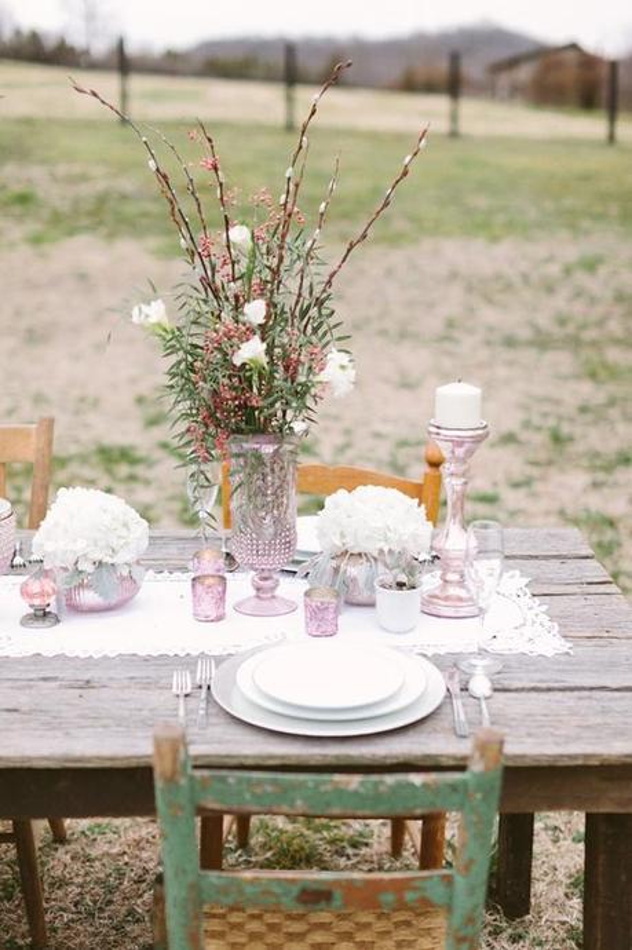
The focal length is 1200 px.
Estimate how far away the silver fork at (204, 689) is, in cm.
195.9
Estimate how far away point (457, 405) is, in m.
2.234
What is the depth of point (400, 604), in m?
2.172
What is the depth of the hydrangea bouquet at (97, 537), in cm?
221.3
